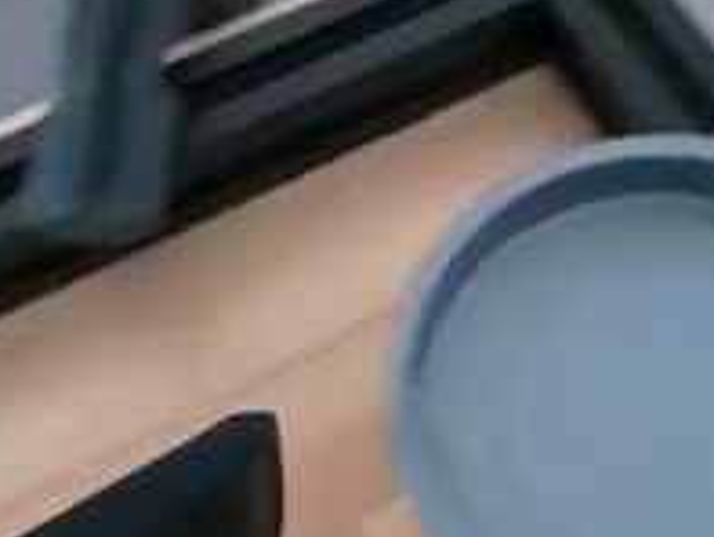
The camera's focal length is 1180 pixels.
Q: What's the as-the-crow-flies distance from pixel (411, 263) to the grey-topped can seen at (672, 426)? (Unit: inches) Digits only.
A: 3.4
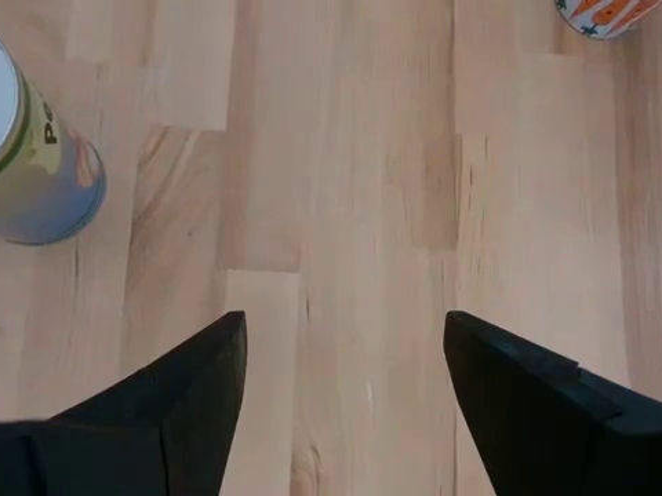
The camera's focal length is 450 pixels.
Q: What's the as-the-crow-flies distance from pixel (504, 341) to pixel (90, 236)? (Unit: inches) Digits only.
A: 8.5
